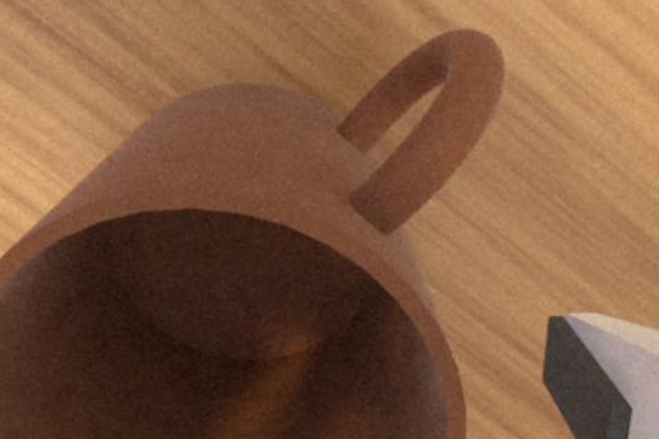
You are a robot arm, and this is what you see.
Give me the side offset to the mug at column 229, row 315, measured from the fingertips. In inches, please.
From here, 0.6 inches to the left.
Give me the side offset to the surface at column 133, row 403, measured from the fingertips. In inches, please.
From here, 1.4 inches to the left.
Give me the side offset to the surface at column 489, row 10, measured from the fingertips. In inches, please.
From here, 2.2 inches to the right.
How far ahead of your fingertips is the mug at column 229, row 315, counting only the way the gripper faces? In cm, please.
9.3 centimeters ahead.
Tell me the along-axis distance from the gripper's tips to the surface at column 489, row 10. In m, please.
That'd be 0.095 meters.
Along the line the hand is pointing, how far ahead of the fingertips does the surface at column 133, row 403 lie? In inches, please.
Estimated 2.2 inches.
